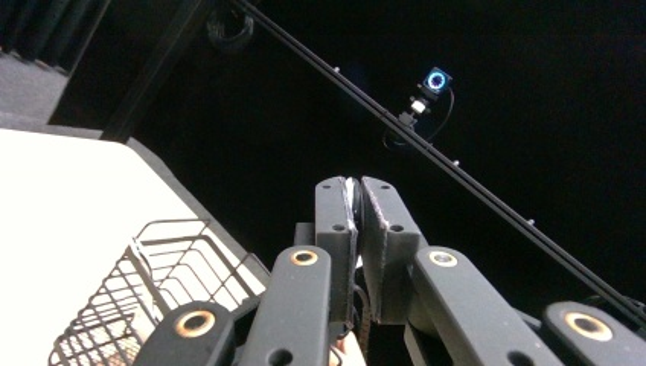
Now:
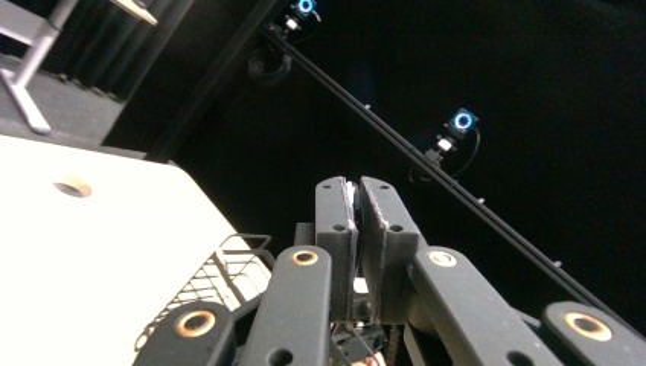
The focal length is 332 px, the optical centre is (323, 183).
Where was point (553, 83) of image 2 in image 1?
[527, 36]
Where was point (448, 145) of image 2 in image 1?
[422, 107]
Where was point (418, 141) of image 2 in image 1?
[390, 103]
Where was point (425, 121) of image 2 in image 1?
[397, 81]
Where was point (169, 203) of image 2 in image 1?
[111, 185]
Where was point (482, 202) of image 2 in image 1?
[457, 164]
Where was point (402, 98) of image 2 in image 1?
[373, 59]
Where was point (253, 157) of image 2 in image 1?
[220, 130]
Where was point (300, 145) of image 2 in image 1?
[269, 114]
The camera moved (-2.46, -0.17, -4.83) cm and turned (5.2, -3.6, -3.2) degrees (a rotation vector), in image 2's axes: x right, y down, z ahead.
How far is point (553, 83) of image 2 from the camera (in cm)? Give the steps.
Same point in image 1: (527, 36)
Lens distortion: small
Without the rotation = (527, 36) rotated by (-5.2, 3.6, 3.2) degrees = (556, 78)
Parallax in y = 78 − 83 = -5 px, too small to triangulate
Depth ≈ 111.3 cm
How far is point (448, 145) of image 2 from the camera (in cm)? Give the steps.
Same point in image 1: (422, 107)
Lens distortion: small
Without the rotation = (422, 107) rotated by (-5.2, 3.6, 3.2) degrees = (447, 143)
Parallax in y = 143 − 145 = -2 px, too small to triangulate
Depth ≈ 117.8 cm
